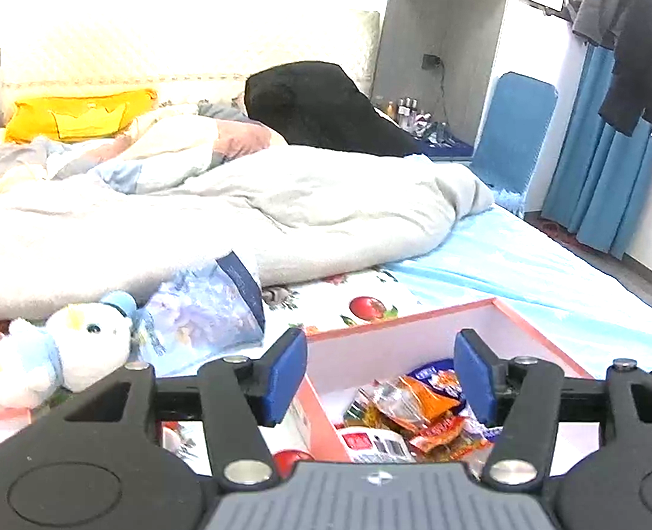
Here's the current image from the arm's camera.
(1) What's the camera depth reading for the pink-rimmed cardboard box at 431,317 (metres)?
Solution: 0.627 m
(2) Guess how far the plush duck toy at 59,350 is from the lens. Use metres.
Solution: 0.513 m
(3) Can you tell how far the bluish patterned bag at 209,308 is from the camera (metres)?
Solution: 0.634 m
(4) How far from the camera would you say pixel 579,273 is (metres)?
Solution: 0.997 m
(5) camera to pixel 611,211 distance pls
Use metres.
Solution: 2.184 m
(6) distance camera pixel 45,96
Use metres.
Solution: 1.557 m
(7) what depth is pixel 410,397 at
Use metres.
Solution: 0.578 m
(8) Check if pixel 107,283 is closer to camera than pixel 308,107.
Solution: yes
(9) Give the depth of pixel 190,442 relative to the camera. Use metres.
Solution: 0.522 m
